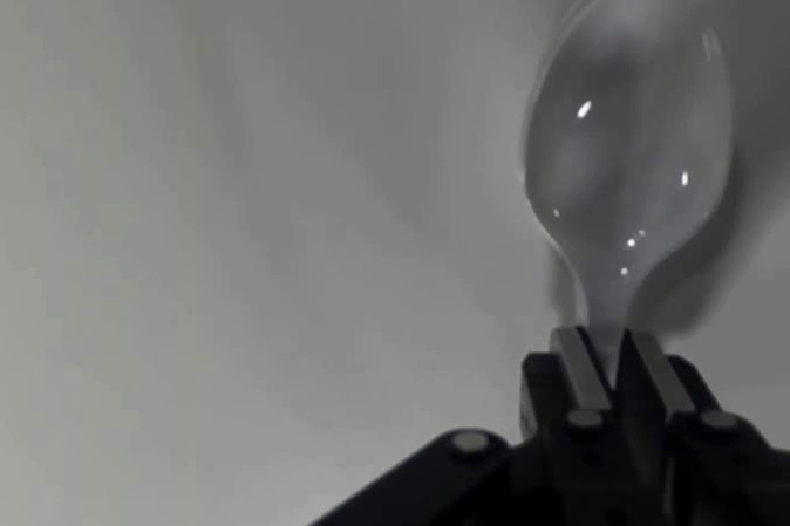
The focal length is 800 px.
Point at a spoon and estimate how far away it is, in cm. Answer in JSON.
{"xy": [630, 129], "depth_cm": 15.8}
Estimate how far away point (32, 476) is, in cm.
20.7
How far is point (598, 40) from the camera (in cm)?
15.2
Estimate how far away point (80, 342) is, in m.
0.19
